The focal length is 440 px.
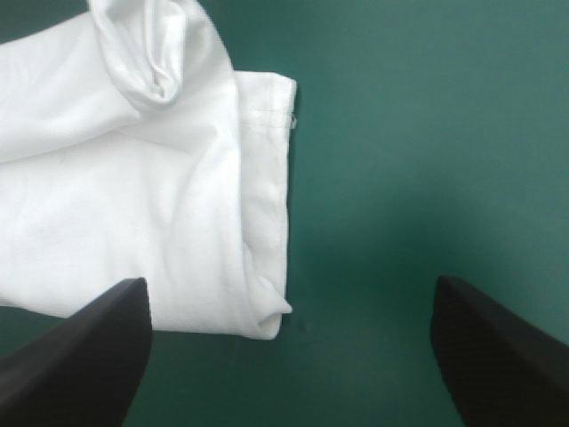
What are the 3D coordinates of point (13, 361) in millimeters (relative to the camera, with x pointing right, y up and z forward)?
(-48, -30, 79)

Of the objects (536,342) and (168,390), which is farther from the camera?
(168,390)

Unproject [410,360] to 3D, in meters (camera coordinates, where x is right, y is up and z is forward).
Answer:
(0.056, -0.074, 0.194)

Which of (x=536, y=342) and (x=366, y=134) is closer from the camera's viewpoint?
(x=536, y=342)

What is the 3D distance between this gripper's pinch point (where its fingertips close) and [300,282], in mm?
89

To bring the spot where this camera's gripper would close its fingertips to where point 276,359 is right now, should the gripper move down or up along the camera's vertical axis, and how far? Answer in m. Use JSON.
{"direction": "down", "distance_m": 0.048}

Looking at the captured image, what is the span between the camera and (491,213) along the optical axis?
18.6 cm

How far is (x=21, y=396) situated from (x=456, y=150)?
17.6 centimetres

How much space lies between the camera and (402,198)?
19.8 cm

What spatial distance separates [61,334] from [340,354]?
142mm

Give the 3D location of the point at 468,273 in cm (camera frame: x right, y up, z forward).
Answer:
(7.8, -3.4, 18.8)

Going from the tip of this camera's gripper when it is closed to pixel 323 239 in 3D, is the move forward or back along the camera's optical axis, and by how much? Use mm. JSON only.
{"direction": "forward", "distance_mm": 85}

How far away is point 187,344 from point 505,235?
16.0 centimetres

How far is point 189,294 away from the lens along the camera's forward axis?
186 millimetres

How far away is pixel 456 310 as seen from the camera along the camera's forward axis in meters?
0.106

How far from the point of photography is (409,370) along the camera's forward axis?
7.63 inches

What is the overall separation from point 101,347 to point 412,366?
0.144 meters

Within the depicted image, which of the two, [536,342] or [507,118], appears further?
[507,118]

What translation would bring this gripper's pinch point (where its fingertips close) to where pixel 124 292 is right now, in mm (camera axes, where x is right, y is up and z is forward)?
(-40, 8, -16)

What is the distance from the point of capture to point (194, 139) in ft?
0.634

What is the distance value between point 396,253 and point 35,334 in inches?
8.27

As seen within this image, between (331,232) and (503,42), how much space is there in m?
0.110

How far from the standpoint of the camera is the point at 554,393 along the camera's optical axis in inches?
2.75

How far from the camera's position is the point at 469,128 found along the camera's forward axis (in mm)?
190

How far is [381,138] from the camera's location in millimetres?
202
